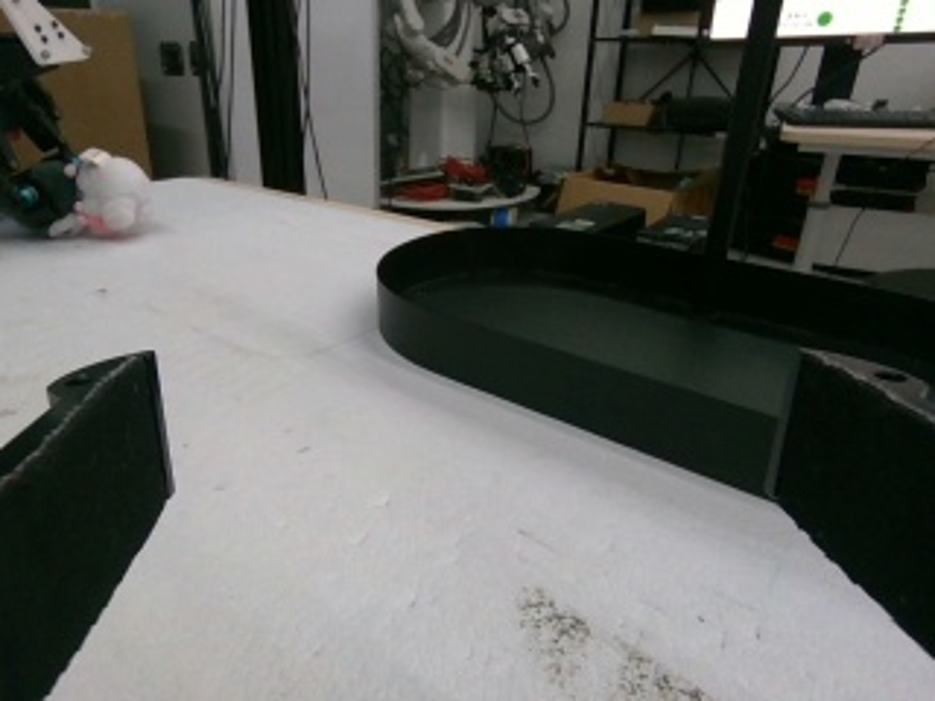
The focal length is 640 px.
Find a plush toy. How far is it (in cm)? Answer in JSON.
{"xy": [109, 208], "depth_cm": 47.5}
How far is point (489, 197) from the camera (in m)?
3.02
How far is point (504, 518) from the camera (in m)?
0.20
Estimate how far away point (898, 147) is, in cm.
108.8
